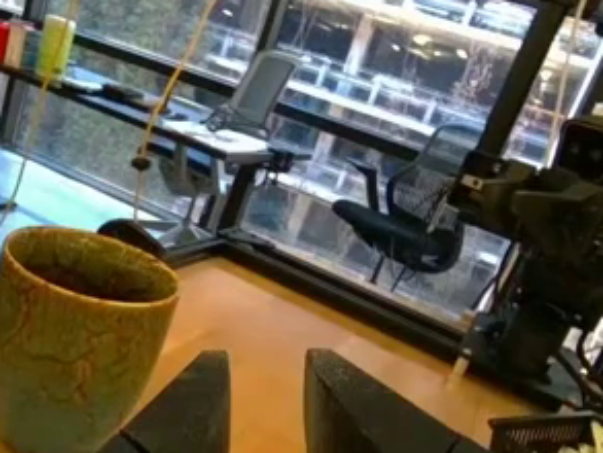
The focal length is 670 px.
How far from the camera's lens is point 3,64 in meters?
2.514

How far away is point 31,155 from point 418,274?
8.224 ft

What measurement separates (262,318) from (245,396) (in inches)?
7.34

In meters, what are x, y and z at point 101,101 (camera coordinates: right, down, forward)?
(-0.737, -0.460, 2.393)

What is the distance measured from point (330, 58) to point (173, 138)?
158.3cm

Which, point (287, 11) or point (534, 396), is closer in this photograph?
point (534, 396)

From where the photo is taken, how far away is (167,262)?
0.737m

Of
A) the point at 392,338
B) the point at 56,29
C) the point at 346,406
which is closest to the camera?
the point at 346,406

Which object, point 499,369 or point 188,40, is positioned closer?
point 499,369

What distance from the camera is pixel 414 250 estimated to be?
10.463 ft

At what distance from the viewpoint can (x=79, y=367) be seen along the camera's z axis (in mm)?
324

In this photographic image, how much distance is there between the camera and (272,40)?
3.669 meters

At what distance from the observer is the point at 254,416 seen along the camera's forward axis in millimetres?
498

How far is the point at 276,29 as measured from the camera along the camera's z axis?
366.2cm

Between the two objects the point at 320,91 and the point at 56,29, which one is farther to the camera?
the point at 320,91

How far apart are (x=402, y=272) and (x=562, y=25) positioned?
218.6 cm

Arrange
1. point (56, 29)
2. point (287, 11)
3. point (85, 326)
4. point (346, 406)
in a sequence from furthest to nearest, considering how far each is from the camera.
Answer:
point (287, 11) → point (56, 29) → point (85, 326) → point (346, 406)

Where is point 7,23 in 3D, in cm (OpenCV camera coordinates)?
(-116.9, -81.2, 253.2)

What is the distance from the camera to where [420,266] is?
124.74 inches

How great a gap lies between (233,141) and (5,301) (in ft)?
7.072

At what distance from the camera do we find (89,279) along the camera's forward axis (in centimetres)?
40.1

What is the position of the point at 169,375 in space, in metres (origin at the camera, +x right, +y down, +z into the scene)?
(-0.104, 0.117, 0.510)
